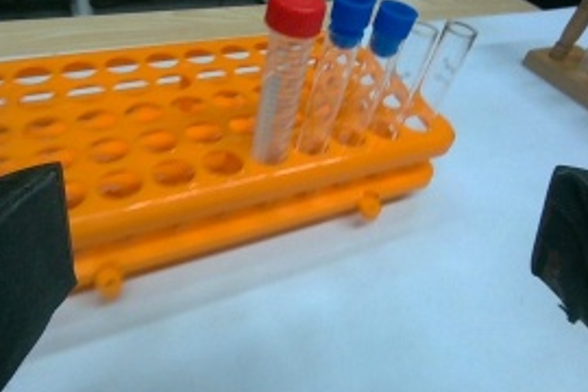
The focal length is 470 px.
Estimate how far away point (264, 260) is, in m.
0.23
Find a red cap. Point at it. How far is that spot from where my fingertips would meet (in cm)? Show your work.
Where the fingertips would meet: at (297, 195), depth ~ 11.4 cm
Red cap: at (297, 5), depth ~ 16.4 cm
Ahead = object depth - fingertip depth = 16.4 - 11.4 = 5.0 cm
Right of the fingertips ~ 0.4 cm
Down from the fingertips ~ -6.3 cm
Distance = sqrt(ahead**2 + right**2 + down**2) = sqrt(5.0**2 + 0.4**2 + (-6.3)**2) = 8.1 cm
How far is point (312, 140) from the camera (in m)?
0.22
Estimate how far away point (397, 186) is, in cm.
25.8
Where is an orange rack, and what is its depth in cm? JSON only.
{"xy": [140, 114], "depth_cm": 23.1}
